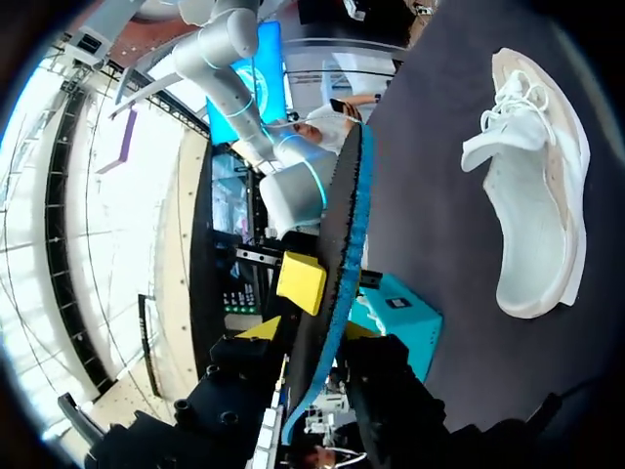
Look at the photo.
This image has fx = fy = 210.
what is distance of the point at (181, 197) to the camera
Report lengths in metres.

Close to 4.746 m.

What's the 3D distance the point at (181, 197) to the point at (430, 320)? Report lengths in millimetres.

My estimate is 5923 mm.

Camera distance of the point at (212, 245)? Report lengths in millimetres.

5990 mm or so.

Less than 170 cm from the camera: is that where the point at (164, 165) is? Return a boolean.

false

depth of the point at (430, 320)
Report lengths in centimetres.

Somewhere near 35.2 cm.

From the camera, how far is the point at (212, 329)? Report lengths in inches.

221.9 in, roughly.

